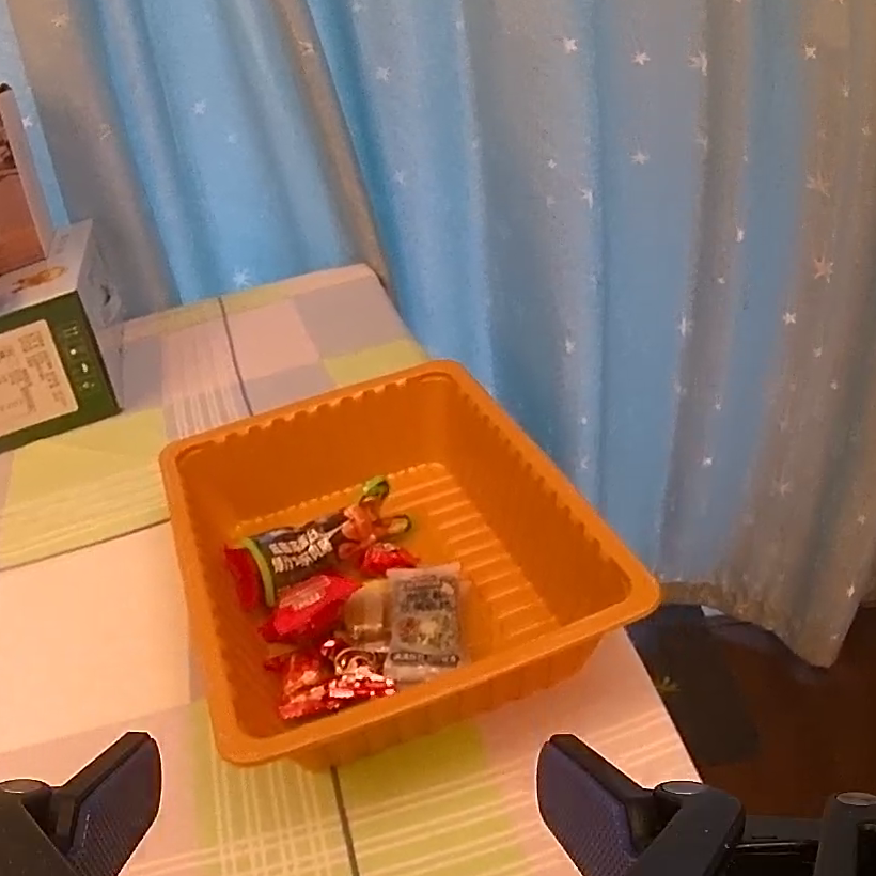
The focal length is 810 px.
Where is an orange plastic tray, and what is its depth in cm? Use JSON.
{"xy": [550, 576], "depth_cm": 44.6}
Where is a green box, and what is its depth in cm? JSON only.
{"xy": [28, 364], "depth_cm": 66.2}
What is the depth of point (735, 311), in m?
0.958
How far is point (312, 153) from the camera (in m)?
0.840
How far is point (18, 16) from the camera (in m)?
0.673
